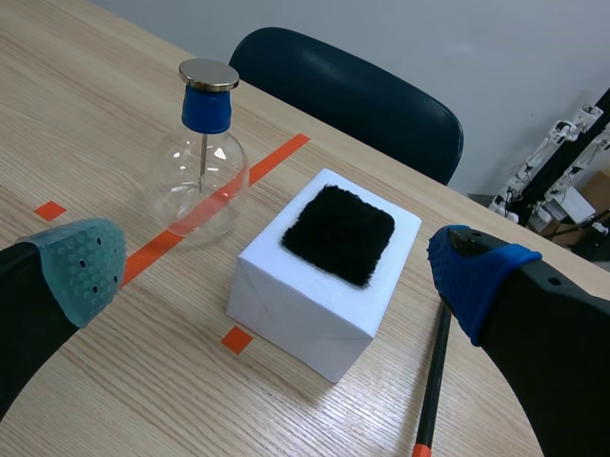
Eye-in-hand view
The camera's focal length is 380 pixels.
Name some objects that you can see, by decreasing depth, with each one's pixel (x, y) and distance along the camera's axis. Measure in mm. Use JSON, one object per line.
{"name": "white box", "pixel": [570, 201], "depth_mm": 1703}
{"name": "dark blue chair", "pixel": [360, 99], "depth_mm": 625}
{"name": "clear glass flask", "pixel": [197, 187], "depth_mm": 321}
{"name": "black fur patch", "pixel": [345, 236], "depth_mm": 304}
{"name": "black rod", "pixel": [427, 419], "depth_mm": 278}
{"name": "white box", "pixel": [326, 322], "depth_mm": 263}

